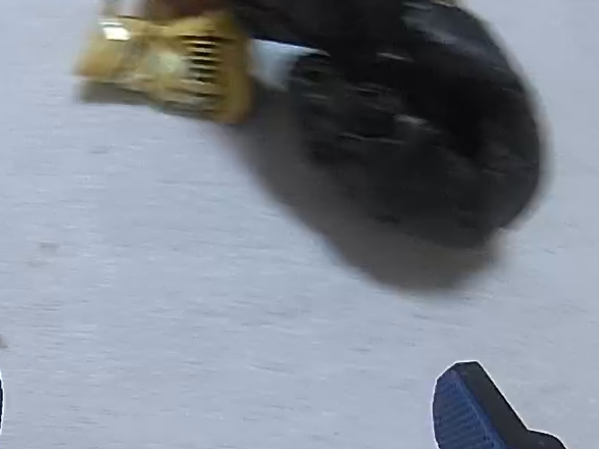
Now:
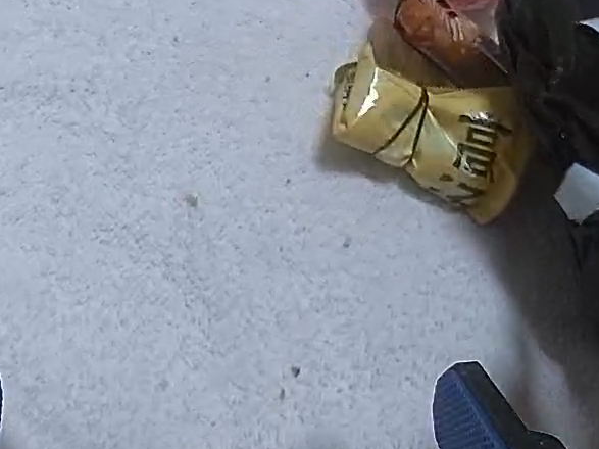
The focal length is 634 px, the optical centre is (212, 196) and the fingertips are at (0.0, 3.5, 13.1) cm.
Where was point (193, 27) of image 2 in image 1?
out of view
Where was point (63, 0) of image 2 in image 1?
out of view
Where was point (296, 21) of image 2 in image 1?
[74, 2]
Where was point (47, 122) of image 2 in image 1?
out of view
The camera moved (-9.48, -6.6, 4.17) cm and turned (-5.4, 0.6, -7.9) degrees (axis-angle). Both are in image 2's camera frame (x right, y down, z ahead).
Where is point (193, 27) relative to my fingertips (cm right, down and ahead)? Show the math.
In image 1: out of view, so can't triangulate
Depth by eye ≈ 27.1 cm
Right of the camera ≈ -0.8 cm
Down from the camera ≈ -7.4 cm
From the fingertips = (right, down, depth) - fingertips = (-0.8, -7.4, 27.1) - (0.0, 3.5, 13.1) = (-0.8, -10.9, 14.0) cm
If I closed now, would that point be between the fingertips? no
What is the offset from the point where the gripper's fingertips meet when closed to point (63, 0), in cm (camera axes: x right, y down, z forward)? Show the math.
In image 1: out of view, so can't triangulate
Depth by eye ≈ 26.7 cm
Right of the camera ≈ -6.6 cm
Down from the camera ≈ -8.7 cm
From the fingertips = (right, down, depth) - fingertips = (-6.6, -8.7, 26.7) - (0.0, 3.5, 13.1) = (-6.6, -12.2, 13.6) cm
If I closed now, would that point be between the fingertips? no
